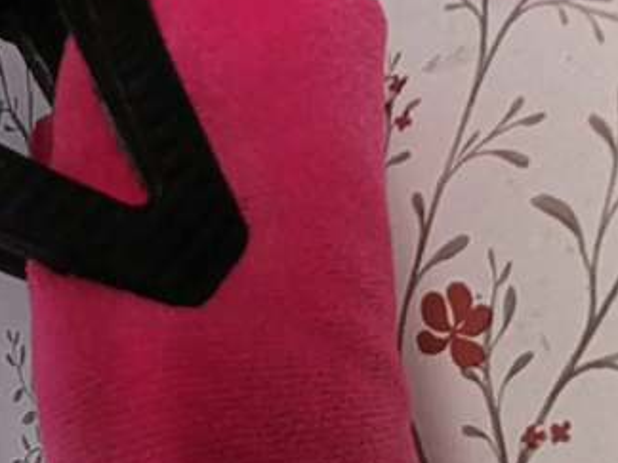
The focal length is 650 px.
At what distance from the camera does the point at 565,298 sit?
0.10 m

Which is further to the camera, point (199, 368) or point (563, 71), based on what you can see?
point (563, 71)

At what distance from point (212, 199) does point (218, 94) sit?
17 millimetres

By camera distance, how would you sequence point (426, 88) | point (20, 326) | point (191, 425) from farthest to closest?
point (20, 326)
point (426, 88)
point (191, 425)

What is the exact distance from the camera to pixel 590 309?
0.10 metres

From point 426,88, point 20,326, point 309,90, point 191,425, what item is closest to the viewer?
point 191,425

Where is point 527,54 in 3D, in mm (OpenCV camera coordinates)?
(42, -34, 117)

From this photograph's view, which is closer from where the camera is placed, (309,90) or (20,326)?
(309,90)

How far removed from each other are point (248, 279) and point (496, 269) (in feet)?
0.16

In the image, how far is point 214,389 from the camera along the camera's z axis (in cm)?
8.0

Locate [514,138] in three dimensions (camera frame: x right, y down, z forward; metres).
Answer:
(0.038, -0.017, 0.115)

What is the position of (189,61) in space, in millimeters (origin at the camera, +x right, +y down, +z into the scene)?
(-18, -25, 93)

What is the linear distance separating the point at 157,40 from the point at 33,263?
35 mm

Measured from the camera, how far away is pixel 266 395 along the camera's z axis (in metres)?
0.08

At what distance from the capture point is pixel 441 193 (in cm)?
12.2

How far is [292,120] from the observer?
0.10 meters

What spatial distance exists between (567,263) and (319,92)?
0.05 metres

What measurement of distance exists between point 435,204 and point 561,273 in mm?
28

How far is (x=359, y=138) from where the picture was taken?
10.2 cm

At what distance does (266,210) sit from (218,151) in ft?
0.04

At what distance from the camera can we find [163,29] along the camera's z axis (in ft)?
0.31

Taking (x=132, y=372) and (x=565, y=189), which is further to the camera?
(x=565, y=189)

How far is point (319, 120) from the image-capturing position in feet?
0.32
